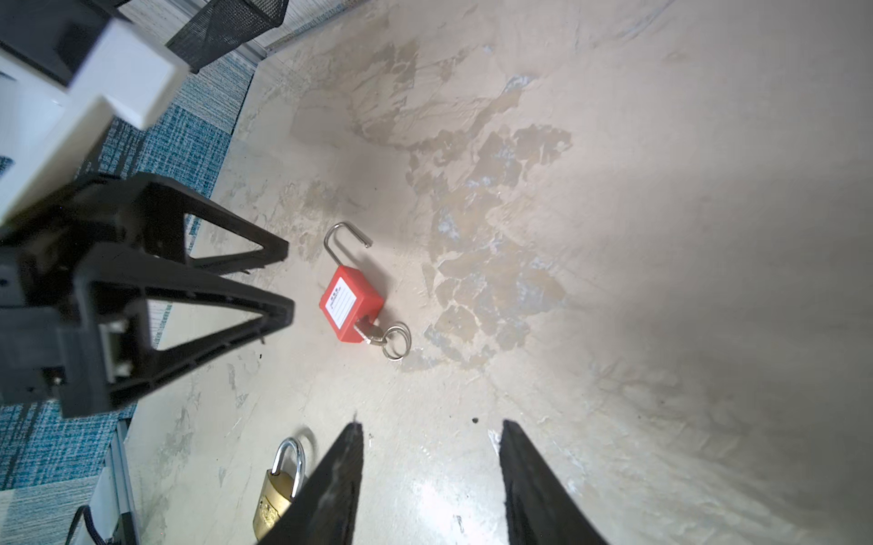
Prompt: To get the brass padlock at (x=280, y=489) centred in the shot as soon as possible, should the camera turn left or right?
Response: left

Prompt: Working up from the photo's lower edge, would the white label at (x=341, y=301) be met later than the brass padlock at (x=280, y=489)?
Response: yes

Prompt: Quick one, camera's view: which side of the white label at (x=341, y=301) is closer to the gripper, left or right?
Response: right

